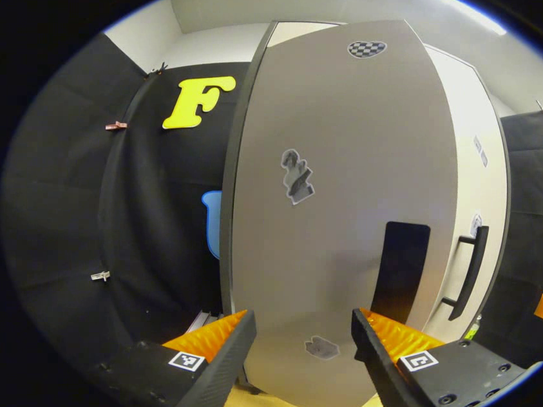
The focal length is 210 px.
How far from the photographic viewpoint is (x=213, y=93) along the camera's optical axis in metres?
0.811

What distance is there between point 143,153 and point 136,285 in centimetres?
65.3

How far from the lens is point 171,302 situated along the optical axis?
2.468 feet

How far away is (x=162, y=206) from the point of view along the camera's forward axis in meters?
0.779

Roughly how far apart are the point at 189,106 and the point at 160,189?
17.26 inches

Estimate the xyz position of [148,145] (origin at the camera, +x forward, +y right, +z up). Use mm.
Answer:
(772, -561, 300)

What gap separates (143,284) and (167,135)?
29.16 inches

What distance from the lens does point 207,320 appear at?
1.699ft

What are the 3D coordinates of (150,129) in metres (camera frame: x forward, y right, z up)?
(0.774, -0.571, 0.387)

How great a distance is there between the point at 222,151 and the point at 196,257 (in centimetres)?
50.1

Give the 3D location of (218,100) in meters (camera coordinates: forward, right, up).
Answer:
(0.812, -0.262, 0.529)

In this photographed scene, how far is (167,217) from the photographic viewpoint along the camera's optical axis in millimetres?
780

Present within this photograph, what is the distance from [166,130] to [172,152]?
0.449ft

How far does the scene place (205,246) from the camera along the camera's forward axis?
0.798 metres

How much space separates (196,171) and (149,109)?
0.476 metres

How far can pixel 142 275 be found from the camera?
73.1cm

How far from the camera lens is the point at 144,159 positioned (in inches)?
30.22

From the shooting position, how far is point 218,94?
812mm
